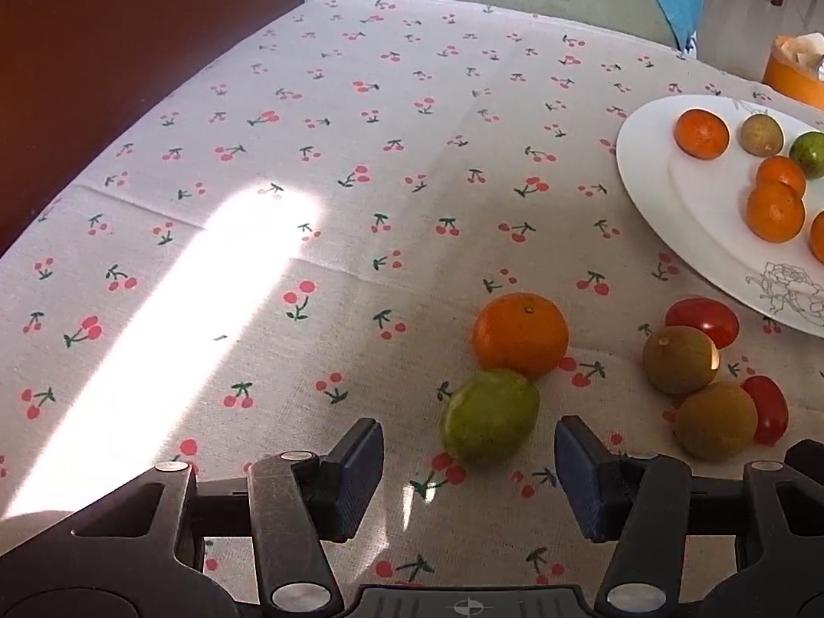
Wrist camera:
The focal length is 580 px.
From the camera's view, which side of the green lime-like fruit seen at (489,418) faces away from the red fruit seen at (766,393), right or left, so a sideways reach there won't hit the red fruit seen at (766,393)?
Left

If the image is given a quarter turn counterclockwise, would the red fruit seen at (766,393) end up below or above the green lime-like fruit seen at (489,418)?
Above

